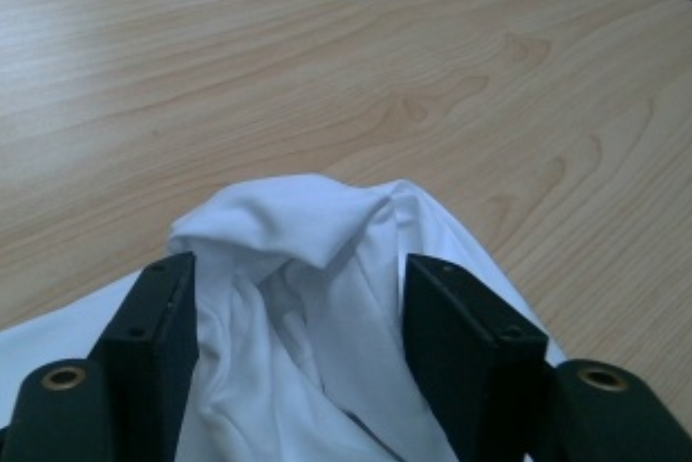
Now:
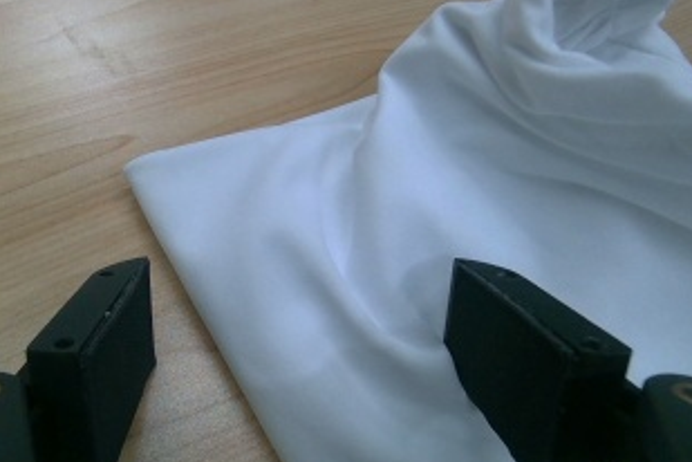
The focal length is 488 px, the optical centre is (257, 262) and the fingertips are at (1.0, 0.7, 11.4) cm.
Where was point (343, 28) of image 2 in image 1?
[179, 164]
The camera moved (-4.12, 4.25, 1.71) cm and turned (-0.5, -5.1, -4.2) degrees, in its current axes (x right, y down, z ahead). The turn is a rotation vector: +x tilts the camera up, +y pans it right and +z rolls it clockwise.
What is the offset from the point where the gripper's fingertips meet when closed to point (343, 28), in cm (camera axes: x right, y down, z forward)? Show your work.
Match in image 1: (179, 164)
Lens distortion: small
Corrected for the turn = (179, 164) rotated by (0.5, 5.1, 4.2) degrees = (230, 157)
Shift in y = 157 − 28 = 129 px
Pixels from centre = 157 − 262 = -105 px
Depth = (focal length × move down − pixels from centre × move ahead) ÷ shift = (488 × 4.25 − (-105) × 1.71) ÷ 129 = (2074 − (-179.55)) ÷ 129 = 2253.55 ÷ 129 = 17.5 cm
Right of the camera = (x − centre x) × depth ÷ focal length = (343 − 257) × 17.5 ÷ 488 = 3.1 cm
Down from the camera = (y − centre y) × depth ÷ focal length = (28 − 262) × 17.5 ÷ 488 = -8.4 cm
Offset = (right, down, depth) − fingertips = (3.1, -8.4, 17.5) − (1.0, 0.7, 11.4) = (2.1, -9.1, 6.1) cm
Would the fingertips close on that exact spot? no
